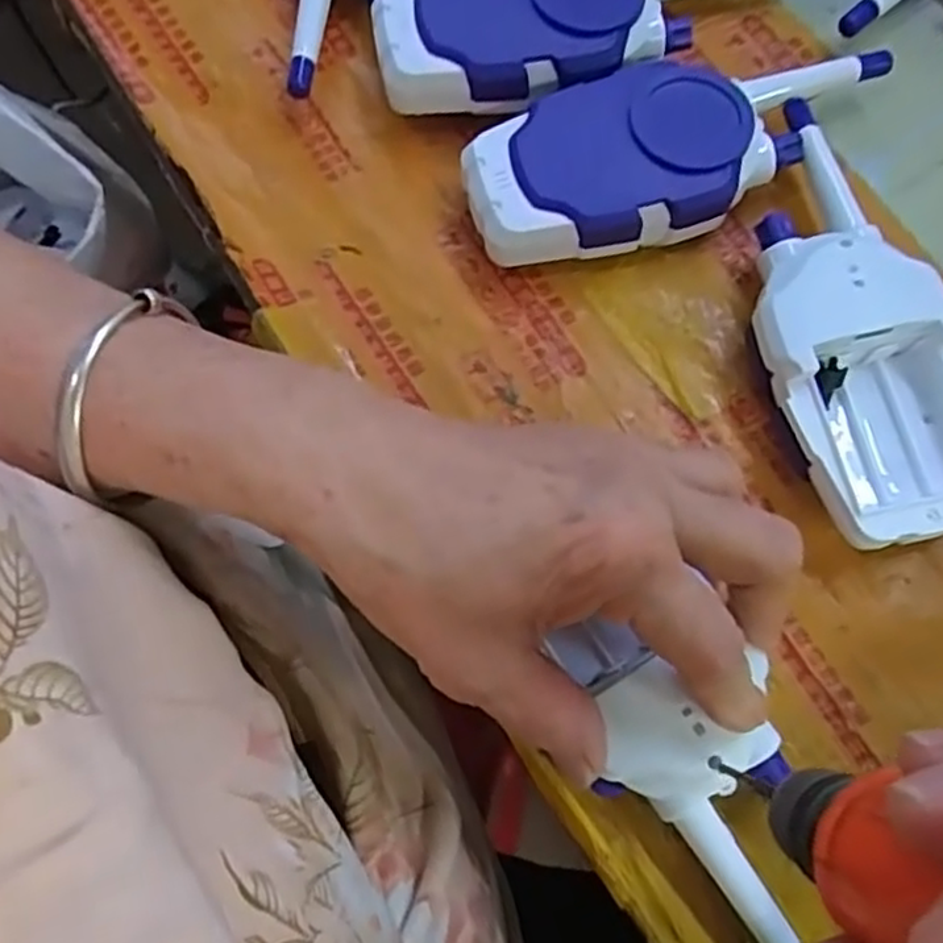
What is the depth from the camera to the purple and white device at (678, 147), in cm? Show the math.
Edge pixels: (467, 145), (890, 71)
Physical size across the line of sight ≈ 16.3 cm
Apparent size = √((890 - 467)² + (145 - 71)²) = 429 px
Focal length ≈ 840 px
Distance = focal length · physical size / apparent size = 840 · 16.3 / 429 = 31.9 cm
